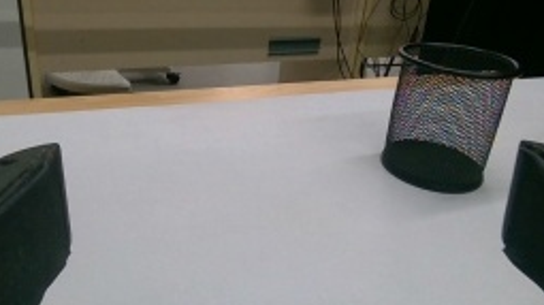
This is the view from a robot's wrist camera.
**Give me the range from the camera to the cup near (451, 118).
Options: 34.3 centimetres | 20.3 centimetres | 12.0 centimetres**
34.3 centimetres

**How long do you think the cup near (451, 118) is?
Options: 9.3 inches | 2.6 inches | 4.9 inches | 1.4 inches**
4.9 inches

